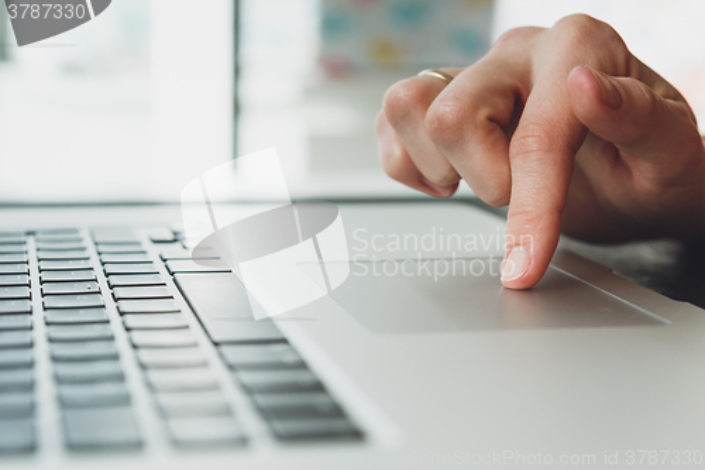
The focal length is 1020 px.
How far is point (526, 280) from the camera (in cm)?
40.3
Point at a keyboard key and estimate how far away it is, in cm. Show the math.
Pixel: (224, 309)
Edges: (179, 274), (284, 340)
Apparent size = sqrt((284 - 179)^2 + (340 - 274)^2) = 124 px
Physical size: about 4.3 cm
Distance = focal length * physical size / apparent size = 1020 * 4.3 / 124 = 35.4 cm
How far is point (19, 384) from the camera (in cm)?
29.1
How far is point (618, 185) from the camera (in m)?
0.511
